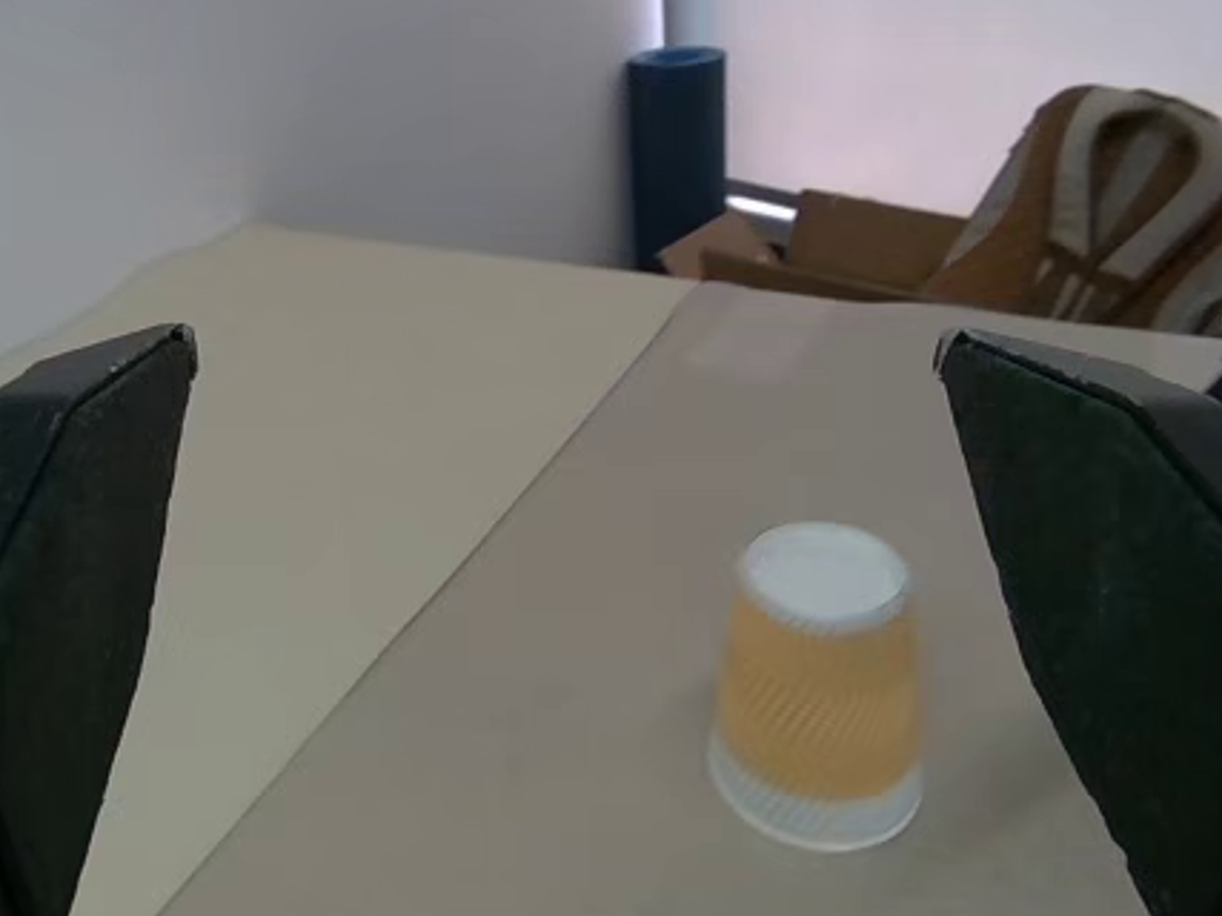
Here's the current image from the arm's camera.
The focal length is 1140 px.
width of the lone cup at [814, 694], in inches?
Roughly 2.5 in.
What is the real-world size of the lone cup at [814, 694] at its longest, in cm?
Roughly 10.2 cm.
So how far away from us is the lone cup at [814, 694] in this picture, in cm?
Roughly 35.3 cm.
